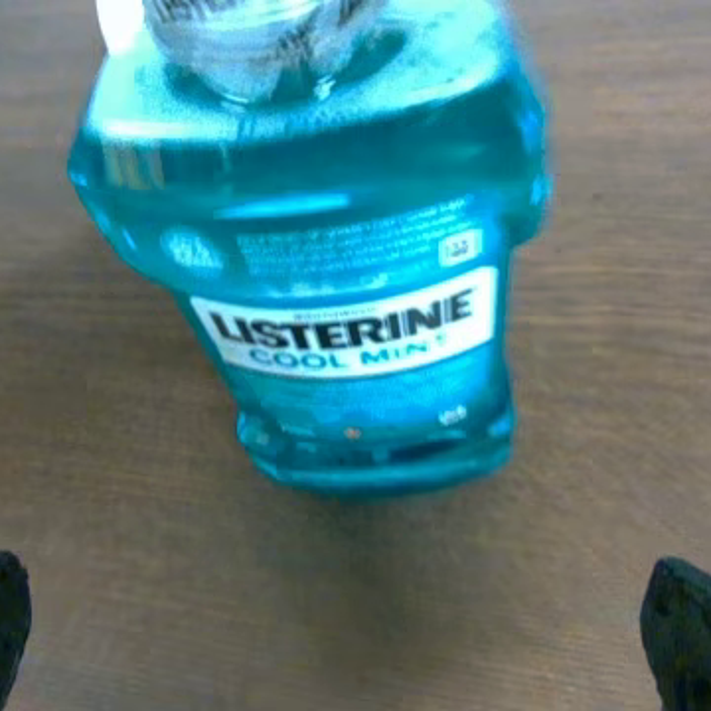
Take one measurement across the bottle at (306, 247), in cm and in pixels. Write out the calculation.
Physical size ≈ 6.6 cm
Opposite edges: (115, 247), (514, 247)
Size in pixels = 514 − 115 = 399 px
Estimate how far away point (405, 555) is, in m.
0.183
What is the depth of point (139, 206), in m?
0.097
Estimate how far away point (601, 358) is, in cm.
20.6
